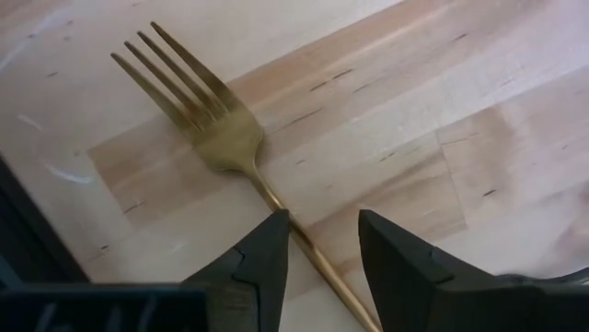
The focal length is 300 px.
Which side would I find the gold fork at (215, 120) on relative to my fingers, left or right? left
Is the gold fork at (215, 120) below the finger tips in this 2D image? no
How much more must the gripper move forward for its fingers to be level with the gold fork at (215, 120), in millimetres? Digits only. 8
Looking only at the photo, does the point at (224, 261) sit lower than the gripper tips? yes
